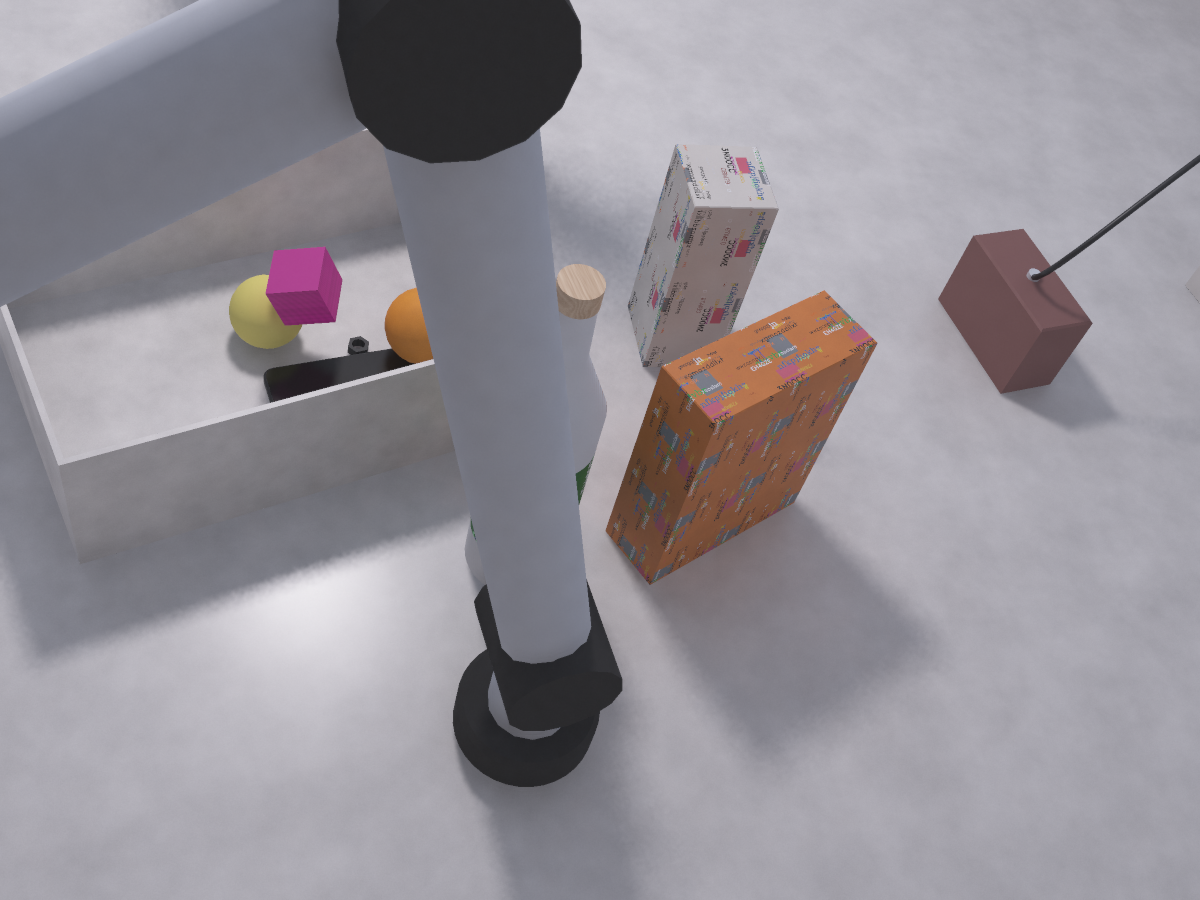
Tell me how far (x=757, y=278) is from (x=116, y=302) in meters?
0.580

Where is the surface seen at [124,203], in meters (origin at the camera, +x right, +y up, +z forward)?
(-0.153, 0.079, 0.430)

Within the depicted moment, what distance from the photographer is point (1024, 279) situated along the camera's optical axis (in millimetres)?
1215

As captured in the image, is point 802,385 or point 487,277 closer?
point 487,277

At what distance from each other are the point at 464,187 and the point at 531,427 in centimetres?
15.8

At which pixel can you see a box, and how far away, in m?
(735,433), 0.920 m

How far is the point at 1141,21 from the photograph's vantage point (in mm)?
1708

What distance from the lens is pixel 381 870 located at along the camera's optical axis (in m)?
0.871

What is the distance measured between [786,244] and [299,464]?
0.561m

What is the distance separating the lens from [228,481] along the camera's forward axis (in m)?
0.972

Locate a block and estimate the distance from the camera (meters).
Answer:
[304,286], 1.029 meters

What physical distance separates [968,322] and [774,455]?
0.368m

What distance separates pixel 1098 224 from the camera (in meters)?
1.433

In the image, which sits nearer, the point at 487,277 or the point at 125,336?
the point at 487,277

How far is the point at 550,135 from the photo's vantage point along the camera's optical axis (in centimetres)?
135.2

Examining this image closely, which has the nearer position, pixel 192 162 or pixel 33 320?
pixel 192 162

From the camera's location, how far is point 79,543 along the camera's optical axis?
94.4 cm

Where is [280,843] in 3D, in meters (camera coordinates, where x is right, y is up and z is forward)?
(-0.208, -0.256, 0.869)

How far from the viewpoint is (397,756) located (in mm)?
920
